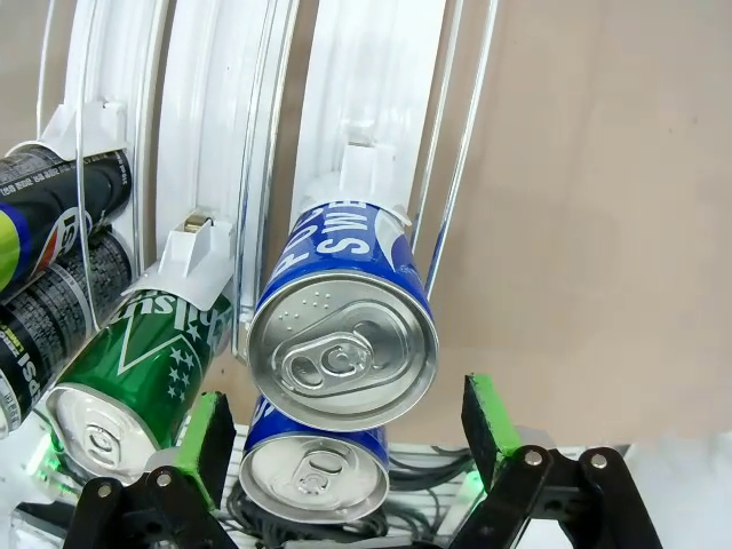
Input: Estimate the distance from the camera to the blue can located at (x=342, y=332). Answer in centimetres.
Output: ~10.5 centimetres.
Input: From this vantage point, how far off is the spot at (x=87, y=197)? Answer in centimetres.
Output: ~16.4 centimetres.
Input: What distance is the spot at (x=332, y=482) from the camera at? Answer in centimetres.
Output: ~13.0 centimetres.
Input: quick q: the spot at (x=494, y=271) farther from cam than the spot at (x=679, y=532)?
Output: No.
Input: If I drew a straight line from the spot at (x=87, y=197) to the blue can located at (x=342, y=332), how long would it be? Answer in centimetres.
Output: ~15.0 centimetres.
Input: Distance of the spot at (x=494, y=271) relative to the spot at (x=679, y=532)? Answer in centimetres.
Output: ~150.7 centimetres.
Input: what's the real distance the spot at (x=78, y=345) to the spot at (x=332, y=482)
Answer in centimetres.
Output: ~14.7 centimetres.
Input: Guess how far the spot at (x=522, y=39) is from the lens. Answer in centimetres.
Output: ~19.2 centimetres.
